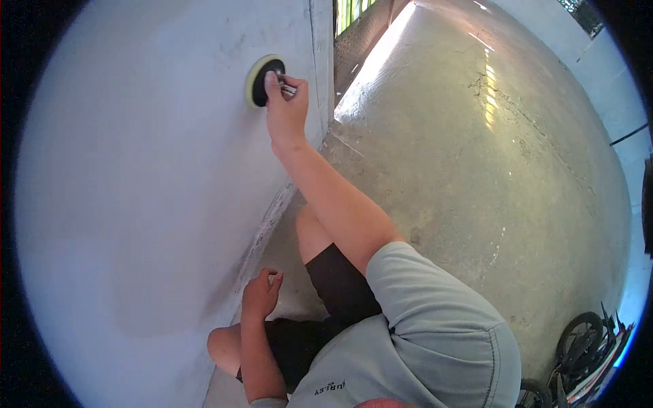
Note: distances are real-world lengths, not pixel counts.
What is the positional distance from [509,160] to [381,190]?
76.7 cm

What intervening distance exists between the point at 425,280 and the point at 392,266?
0.051 metres

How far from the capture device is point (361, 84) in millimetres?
874

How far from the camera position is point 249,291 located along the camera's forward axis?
410mm

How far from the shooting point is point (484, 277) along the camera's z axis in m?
0.752

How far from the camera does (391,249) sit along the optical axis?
0.958ft

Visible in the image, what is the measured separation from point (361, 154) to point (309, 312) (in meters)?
0.647

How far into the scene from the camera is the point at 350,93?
865mm

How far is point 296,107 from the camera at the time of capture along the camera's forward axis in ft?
0.952

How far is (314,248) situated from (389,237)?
0.144 metres

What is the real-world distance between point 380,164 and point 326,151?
0.222 metres

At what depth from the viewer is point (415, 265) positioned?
0.250 metres

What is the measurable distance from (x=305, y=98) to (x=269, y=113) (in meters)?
0.066

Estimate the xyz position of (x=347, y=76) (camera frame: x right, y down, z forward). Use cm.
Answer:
(4.0, -54.1, 74.9)

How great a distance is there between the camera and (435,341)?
14.2cm

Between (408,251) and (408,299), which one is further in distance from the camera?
(408,251)

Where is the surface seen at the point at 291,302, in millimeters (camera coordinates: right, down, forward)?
(-179, 372, 749)

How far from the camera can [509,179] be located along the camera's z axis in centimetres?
80.7

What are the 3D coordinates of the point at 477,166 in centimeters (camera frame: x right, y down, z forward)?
(66.5, -19.2, 82.4)
